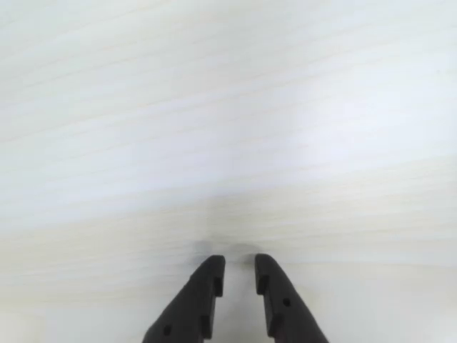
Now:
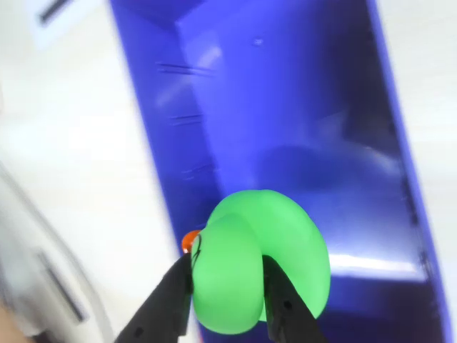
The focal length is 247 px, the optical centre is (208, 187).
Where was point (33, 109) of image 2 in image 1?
out of view
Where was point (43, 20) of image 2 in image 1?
out of view
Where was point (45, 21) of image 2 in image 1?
out of view
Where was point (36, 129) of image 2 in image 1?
out of view
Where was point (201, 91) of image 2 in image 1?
out of view
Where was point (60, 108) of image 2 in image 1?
out of view
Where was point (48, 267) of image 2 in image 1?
out of view
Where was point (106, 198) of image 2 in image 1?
out of view
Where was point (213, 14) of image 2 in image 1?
out of view
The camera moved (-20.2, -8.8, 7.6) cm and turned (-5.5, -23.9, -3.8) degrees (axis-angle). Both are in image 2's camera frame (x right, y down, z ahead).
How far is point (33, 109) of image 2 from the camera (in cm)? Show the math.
In image 1: out of view, so can't triangulate
Depth by eye ≈ 36.8 cm
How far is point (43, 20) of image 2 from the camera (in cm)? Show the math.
In image 1: out of view, so can't triangulate
Depth by eye ≈ 33.7 cm
